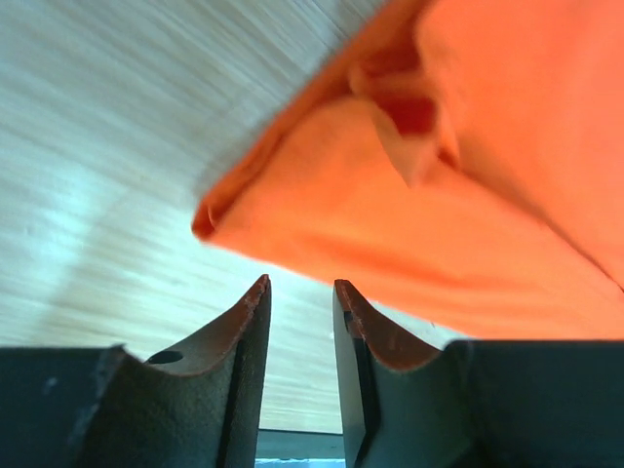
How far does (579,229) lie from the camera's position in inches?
8.49

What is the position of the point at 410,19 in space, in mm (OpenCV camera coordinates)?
(29, -64, 112)

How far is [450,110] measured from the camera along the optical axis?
0.138m

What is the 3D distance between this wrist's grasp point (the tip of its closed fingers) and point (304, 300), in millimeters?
86

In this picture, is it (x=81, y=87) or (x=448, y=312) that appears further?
(x=448, y=312)

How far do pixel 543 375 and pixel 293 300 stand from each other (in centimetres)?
20.3

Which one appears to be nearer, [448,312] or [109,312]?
[109,312]

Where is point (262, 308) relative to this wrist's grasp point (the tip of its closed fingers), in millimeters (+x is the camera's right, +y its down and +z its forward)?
(-11, 3, -36)

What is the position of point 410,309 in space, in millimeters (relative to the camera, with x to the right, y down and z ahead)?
(65, 49, 255)

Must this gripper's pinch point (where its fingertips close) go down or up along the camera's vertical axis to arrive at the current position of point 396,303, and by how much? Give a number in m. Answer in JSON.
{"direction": "down", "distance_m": 0.025}

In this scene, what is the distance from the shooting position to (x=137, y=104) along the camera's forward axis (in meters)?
0.121

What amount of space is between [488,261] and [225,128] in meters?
0.173

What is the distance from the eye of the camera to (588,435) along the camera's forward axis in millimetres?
29

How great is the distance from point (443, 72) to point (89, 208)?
5.53 inches

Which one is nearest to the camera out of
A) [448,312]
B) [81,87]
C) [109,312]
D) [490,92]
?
[81,87]

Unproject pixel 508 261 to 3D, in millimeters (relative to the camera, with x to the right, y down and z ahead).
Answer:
(119, 16, 231)

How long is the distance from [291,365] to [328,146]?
21.8cm

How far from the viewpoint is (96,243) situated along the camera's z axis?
0.166 m

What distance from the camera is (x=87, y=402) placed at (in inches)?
1.20

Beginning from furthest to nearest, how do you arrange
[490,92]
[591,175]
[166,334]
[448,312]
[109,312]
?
1. [448,312]
2. [166,334]
3. [109,312]
4. [591,175]
5. [490,92]

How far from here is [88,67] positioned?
11.0cm

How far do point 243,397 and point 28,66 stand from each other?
109mm

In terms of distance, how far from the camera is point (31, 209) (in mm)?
146

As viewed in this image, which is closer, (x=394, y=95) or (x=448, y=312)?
(x=394, y=95)

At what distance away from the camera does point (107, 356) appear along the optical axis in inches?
1.30

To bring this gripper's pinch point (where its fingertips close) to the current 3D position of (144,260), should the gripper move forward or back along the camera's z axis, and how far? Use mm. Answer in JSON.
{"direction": "forward", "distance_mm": 31}

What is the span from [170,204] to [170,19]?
72 millimetres
